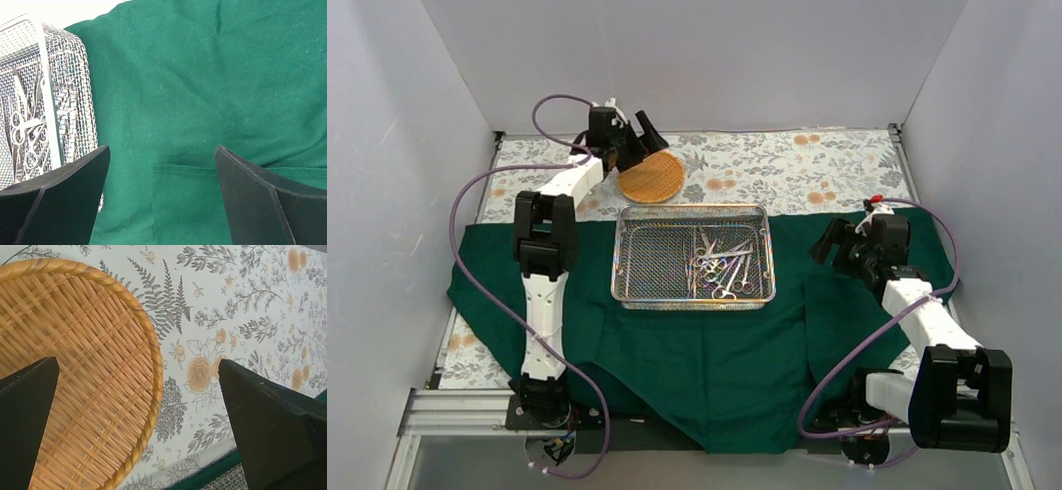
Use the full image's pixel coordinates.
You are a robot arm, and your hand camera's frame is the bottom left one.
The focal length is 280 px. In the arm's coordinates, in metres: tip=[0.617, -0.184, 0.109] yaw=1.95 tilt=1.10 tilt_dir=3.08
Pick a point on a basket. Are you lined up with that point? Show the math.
Basket: pixel (25, 343)
Spot straight below the gripper: (77, 359)
Offset right in the image: about -0.037 m
Offset up in the image: about 0.012 m
Image right, in the arm's axes = (cos(yaw), sin(yaw)) = (cos(1.95), sin(1.95)) = (-0.370, 0.929)
Image up, in the arm's axes = (-sin(yaw), cos(yaw)) = (-0.929, -0.370)
Move = offset right * image right + offset up * image up = -0.037 * (-0.370, 0.929) + 0.012 * (-0.929, -0.370) = (0.003, -0.039) m
Goal = tip + move = (0.617, -0.184) + (0.003, -0.039) = (0.620, -0.223) m
Length of the move = sqrt(0.003^2 + (-0.039)^2) = 0.039 m
Lined up (within 0.02 m)? 0.039 >= 0.02, so no
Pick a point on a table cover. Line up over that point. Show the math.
Table cover: pixel (237, 300)
Spot straight below the gripper: (77, 359)
Offset right in the image: about 0.226 m
Offset up in the image: about 0.068 m
Image right, in the arm's axes = (cos(yaw), sin(yaw)) = (cos(1.95), sin(1.95)) = (-0.370, 0.929)
Image up, in the arm's axes = (-sin(yaw), cos(yaw)) = (-0.929, -0.370)
Move = offset right * image right + offset up * image up = 0.226 * (-0.370, 0.929) + 0.068 * (-0.929, -0.370) = (-0.147, 0.185) m
Goal = tip + move = (0.617, -0.184) + (-0.147, 0.185) = (0.470, 0.001) m
Length of the move = sqrt((-0.147)^2 + 0.185^2) = 0.236 m
Lined up before moving (within 0.02 m)? 0.236 >= 0.02, so no
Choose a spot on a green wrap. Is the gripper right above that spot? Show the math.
Green wrap: pixel (202, 480)
Spot straight below the gripper: (77, 359)
Offset right in the image: about 0.161 m
Offset up in the image: about -0.139 m
Image right, in the arm's axes = (cos(yaw), sin(yaw)) = (cos(1.95), sin(1.95)) = (-0.370, 0.929)
Image up, in the arm's axes = (-sin(yaw), cos(yaw)) = (-0.929, -0.370)
Move = offset right * image right + offset up * image up = 0.161 * (-0.370, 0.929) + (-0.139) * (-0.929, -0.370) = (0.070, 0.201) m
Goal = tip + move = (0.617, -0.184) + (0.070, 0.201) = (0.687, 0.017) m
Length of the move = sqrt(0.070^2 + 0.201^2) = 0.213 m
Lined up (within 0.02 m)? 0.213 >= 0.02, so no
